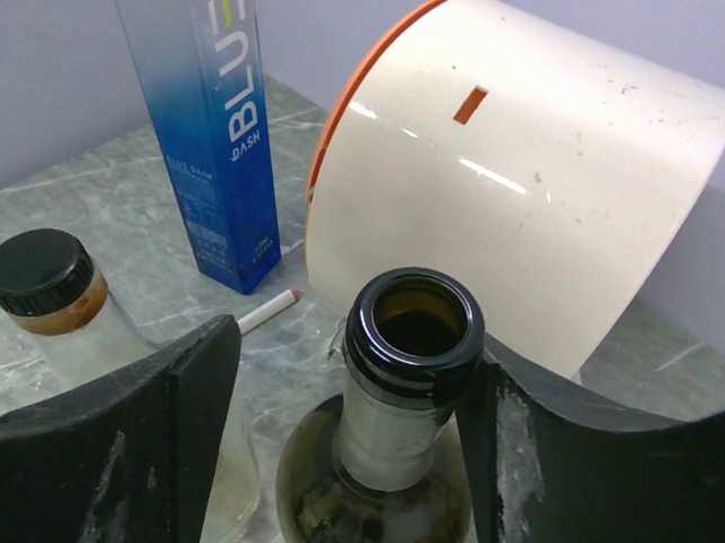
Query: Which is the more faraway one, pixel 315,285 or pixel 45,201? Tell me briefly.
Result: Pixel 45,201, I'd say.
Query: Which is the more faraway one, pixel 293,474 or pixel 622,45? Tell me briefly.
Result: Pixel 622,45, I'd say.
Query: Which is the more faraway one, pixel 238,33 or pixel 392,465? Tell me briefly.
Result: Pixel 238,33, I'd say.
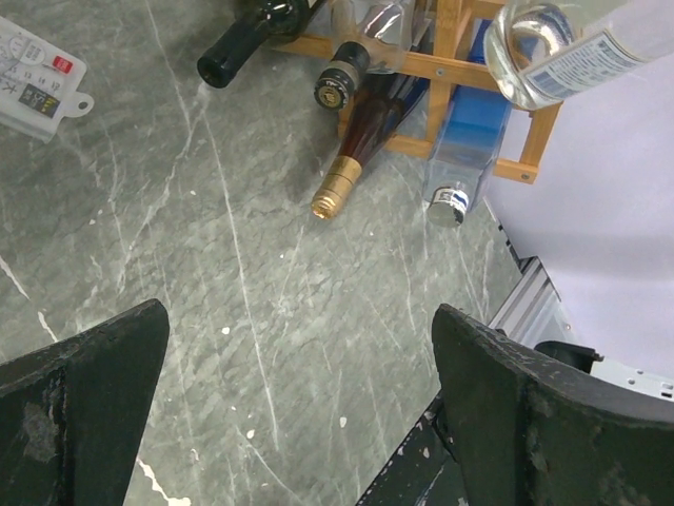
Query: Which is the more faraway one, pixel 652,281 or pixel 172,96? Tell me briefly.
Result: Pixel 652,281, I'd say.
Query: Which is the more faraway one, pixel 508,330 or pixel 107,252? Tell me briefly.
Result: Pixel 508,330, I'd say.
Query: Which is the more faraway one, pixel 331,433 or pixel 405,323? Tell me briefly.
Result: Pixel 405,323, I'd say.
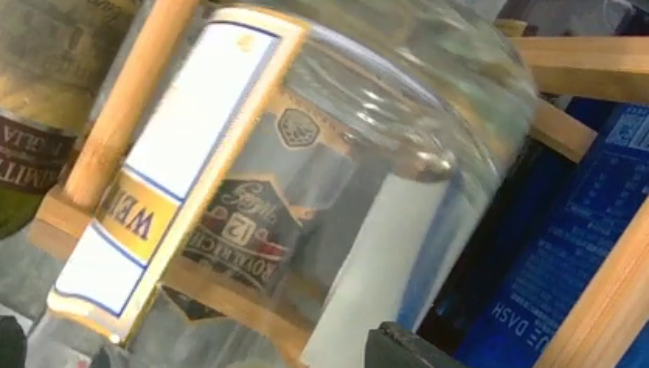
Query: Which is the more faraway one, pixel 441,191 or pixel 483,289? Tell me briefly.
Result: Pixel 483,289, I'd say.
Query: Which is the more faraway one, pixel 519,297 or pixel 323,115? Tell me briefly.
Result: Pixel 519,297, I'd say.
